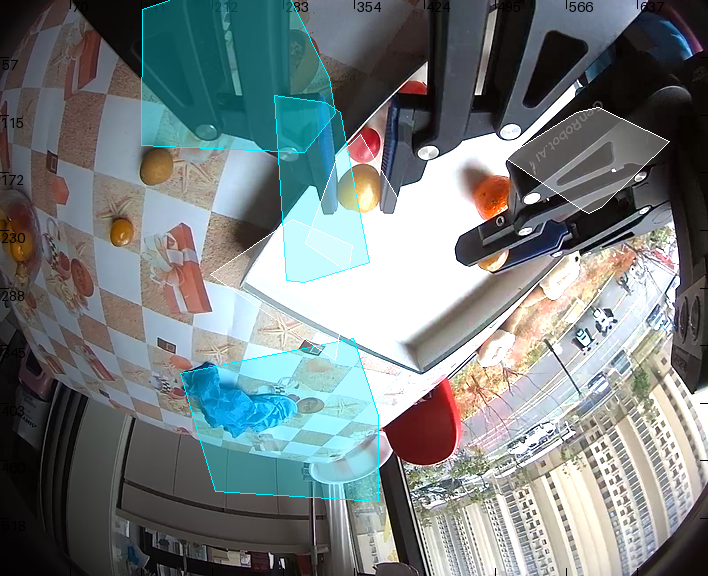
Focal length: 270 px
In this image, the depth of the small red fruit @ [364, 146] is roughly 0.154 metres.
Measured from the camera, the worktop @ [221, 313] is 0.236 metres away.
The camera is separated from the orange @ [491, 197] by 0.171 metres.
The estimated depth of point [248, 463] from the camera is 1.151 metres.
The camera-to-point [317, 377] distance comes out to 0.314 metres.
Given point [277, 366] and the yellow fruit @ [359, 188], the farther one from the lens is point [277, 366].
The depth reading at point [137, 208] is 0.162 metres.
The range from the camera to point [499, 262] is 0.142 metres.
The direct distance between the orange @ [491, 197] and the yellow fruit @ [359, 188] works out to 0.114 metres.
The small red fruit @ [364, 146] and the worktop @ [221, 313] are 0.198 metres apart.
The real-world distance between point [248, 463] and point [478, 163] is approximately 1.662 metres.
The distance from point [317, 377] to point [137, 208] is 0.268 metres.
